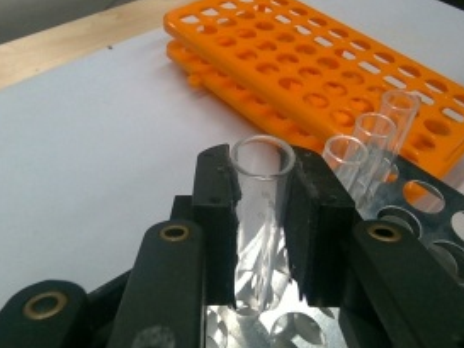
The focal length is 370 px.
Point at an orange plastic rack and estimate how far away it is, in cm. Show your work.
Pixel: (293, 67)
Edges: (174, 10), (459, 157)
Size in pixels = √((459 − 174)² + (157 − 10)²) = 321 px
Actual size ≈ 24.2 cm
Distance = focal length × actual size / size in pixels = 370 × 24.2 / 321 = 27.9 cm
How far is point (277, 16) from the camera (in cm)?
32.4
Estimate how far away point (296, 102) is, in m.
0.245
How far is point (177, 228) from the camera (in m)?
0.075
